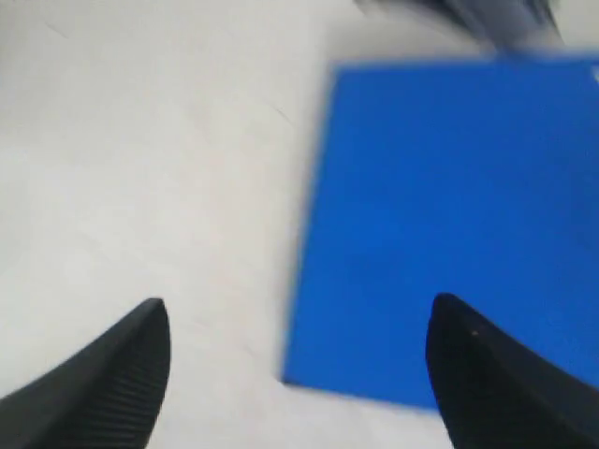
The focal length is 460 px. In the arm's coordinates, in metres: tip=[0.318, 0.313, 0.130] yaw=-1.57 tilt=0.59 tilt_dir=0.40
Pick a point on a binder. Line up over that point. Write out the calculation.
Binder: at (449, 207)
Going straight down, the gripper lands at: (351, 309)
Offset right in the image ~ 0.051 m
Offset up in the image ~ 0.054 m
Image right, in the arm's axes = (cos(yaw), sin(yaw)) = (cos(-1.57), sin(-1.57)) = (0.001, -1.000)
Image up, in the arm's axes = (-sin(yaw), cos(yaw)) = (1.000, 0.001)
Move = offset right * image right + offset up * image up = 0.051 * (0.001, -1.000) + 0.054 * (1.000, 0.001) = (0.054, -0.051) m
Goal = tip + move = (0.318, 0.313) + (0.054, -0.051) = (0.372, 0.262) m
Distance to move = sqrt(0.054**2 + (-0.051)**2) = 0.074 m
Lined up before moving (within 0.02 m)? 0.074 >= 0.02, so no
